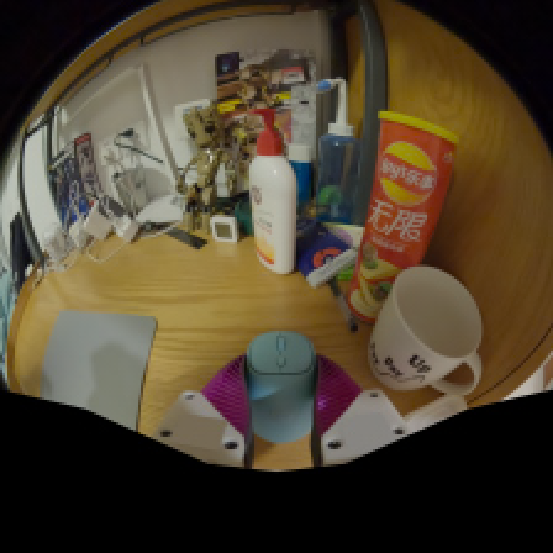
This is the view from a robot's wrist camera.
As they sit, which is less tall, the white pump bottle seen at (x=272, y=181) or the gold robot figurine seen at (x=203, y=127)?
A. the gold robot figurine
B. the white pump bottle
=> B.
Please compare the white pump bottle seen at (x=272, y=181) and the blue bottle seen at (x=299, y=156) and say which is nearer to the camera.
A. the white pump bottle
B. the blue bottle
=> A.
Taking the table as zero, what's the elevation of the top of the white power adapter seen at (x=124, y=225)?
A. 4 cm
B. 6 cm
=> A.
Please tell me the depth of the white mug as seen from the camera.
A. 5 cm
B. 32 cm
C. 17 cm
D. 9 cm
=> C.
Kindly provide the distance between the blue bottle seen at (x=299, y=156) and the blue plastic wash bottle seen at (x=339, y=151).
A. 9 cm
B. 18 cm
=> A.
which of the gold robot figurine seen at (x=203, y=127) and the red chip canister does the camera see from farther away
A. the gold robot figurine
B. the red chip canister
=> A.
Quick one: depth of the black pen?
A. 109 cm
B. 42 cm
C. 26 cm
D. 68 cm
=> C.
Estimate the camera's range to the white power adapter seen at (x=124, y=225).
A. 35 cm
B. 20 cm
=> A.
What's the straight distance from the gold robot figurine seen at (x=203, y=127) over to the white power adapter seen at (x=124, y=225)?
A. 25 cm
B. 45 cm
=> A.
